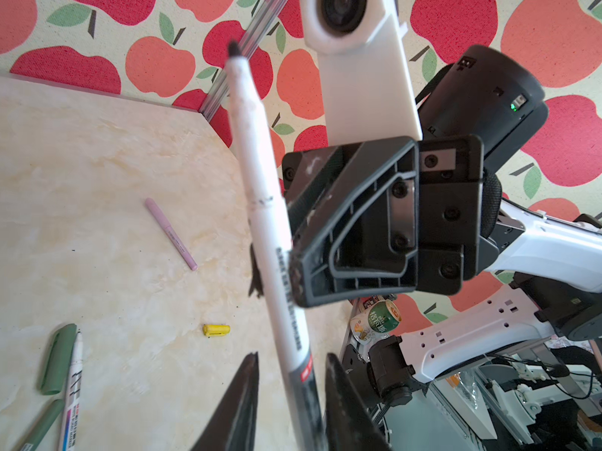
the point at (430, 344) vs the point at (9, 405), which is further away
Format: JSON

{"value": "point at (430, 344)"}

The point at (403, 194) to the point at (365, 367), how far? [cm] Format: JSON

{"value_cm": 47}

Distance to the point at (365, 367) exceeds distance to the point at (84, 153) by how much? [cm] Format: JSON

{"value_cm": 11}

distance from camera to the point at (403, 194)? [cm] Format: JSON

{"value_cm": 11}

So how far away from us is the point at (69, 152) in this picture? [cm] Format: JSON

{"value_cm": 37}

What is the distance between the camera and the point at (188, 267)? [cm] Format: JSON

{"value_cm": 41}

